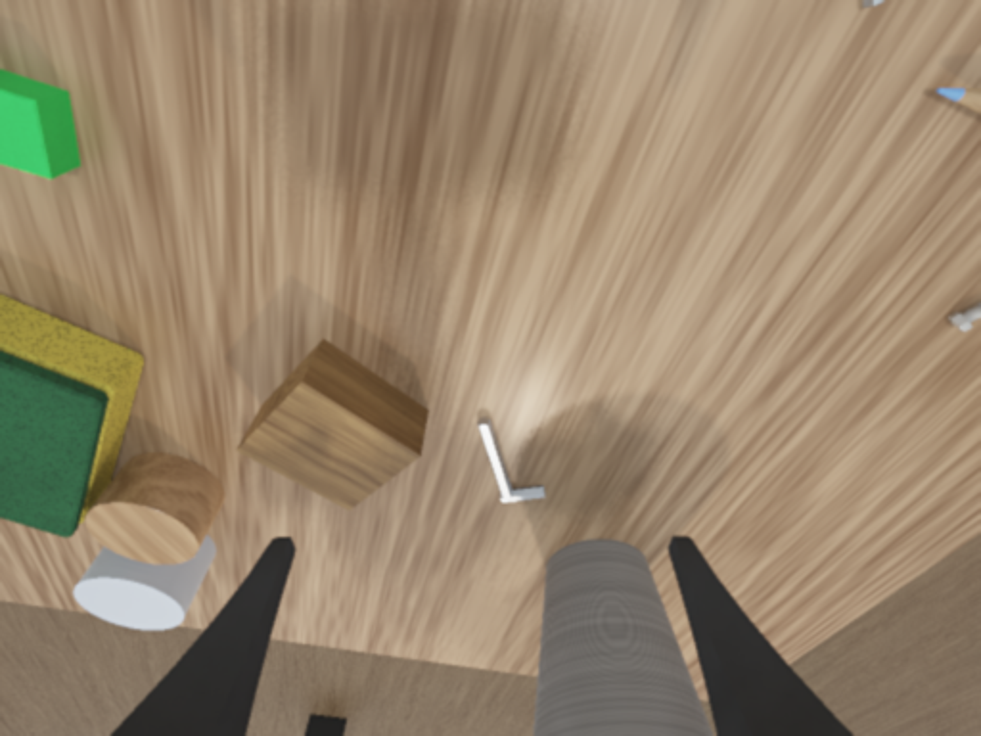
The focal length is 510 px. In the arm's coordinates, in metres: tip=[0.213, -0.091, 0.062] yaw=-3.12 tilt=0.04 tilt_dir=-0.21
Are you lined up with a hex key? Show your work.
Hex key: pixel (501, 468)
Where the gripper would land: (491, 351)
Gap right in the picture ≈ 0.005 m
Gap up in the picture ≈ -0.062 m
Picture right, in the arm's axes = (cos(yaw), sin(yaw)) = (cos(-3.12), sin(-3.12)) = (-1.000, -0.022)
Picture up, in the arm's axes = (-sin(yaw), cos(yaw)) = (0.022, -1.000)
Move = gap right · picture right + gap up · picture up = 0.005 · (-1.000, -0.022) + (-0.062) · (0.022, -1.000) = (-0.006, 0.062) m
Target = tip + move = (0.213, -0.091) + (-0.006, 0.062) = (0.207, -0.029) m
Distance to move = √((-0.006)² + 0.062²) = 0.062 m
Lined up (within 0.02 m)? 0.062 ≥ 0.02, so no
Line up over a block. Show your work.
Block: pixel (336, 428)
Where the gripper would land: (491, 351)
Gap right in the picture ≈ -0.056 m
Gap up in the picture ≈ -0.018 m
Picture right, in the arm's axes = (cos(yaw), sin(yaw)) = (cos(-3.12), sin(-3.12)) = (-1.000, -0.022)
Picture up, in the arm's axes = (-sin(yaw), cos(yaw)) = (0.022, -1.000)
Move = gap right · picture right + gap up · picture up = -0.056 · (-1.000, -0.022) + (-0.018) · (0.022, -1.000) = (0.056, 0.019) m
Target = tip + move = (0.213, -0.091) + (0.056, 0.019) = (0.269, -0.072) m
Distance to move = √(0.056² + 0.019²) = 0.059 m
Lined up to begin with (within 0.02 m)? 0.059 ≥ 0.02, so no
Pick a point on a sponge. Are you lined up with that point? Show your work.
Sponge: pixel (58, 416)
Where the gripper would land: (491, 351)
Gap right in the picture ≈ -0.154 m
Gap up in the picture ≈ -0.013 m
Picture right, in the arm's axes = (cos(yaw), sin(yaw)) = (cos(-3.12), sin(-3.12)) = (-1.000, -0.022)
Picture up, in the arm's axes = (-sin(yaw), cos(yaw)) = (0.022, -1.000)
Move = gap right · picture right + gap up · picture up = -0.154 · (-1.000, -0.022) + (-0.013) · (0.022, -1.000) = (0.154, 0.016) m
Target = tip + move = (0.213, -0.091) + (0.154, 0.016) = (0.367, -0.075) m
Distance to move = √(0.154² + 0.016²) = 0.155 m
Lined up (within 0.02 m)? 0.155 ≥ 0.02, so no
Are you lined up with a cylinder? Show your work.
Cylinder: pixel (156, 508)
Where the gripper would land: (491, 351)
Gap right in the picture ≈ -0.141 m
Gap up in the picture ≈ -0.067 m
Picture right, in the arm's axes = (cos(yaw), sin(yaw)) = (cos(-3.12), sin(-3.12)) = (-1.000, -0.022)
Picture up, in the arm's axes = (-sin(yaw), cos(yaw)) = (0.022, -1.000)
Move = gap right · picture right + gap up · picture up = -0.141 · (-1.000, -0.022) + (-0.067) · (0.022, -1.000) = (0.140, 0.070) m
Target = tip + move = (0.213, -0.091) + (0.140, 0.070) = (0.353, -0.021) m
Distance to move = √(0.140² + 0.070²) = 0.157 m
Lined up (within 0.02 m)? 0.157 ≥ 0.02, so no
